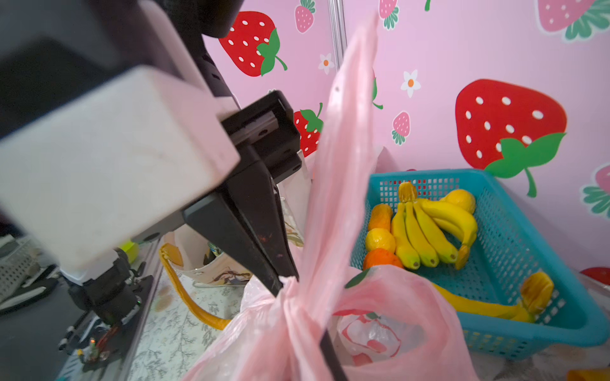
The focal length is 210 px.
Query: If the camera swivels sideways, in which direction, left or right, is the blue basket seen at [511, 251] lost before it is ever centred?
Result: Left.
Query: Which side border of the image, left or right, has more space between it and the blue basket seen at [511, 251]?
Result: Left.
Query: As seen from the camera, a string stretched from the yellow fruit seen at [380, 238] to the gripper would run in which direction, left or right?
Result: Left.
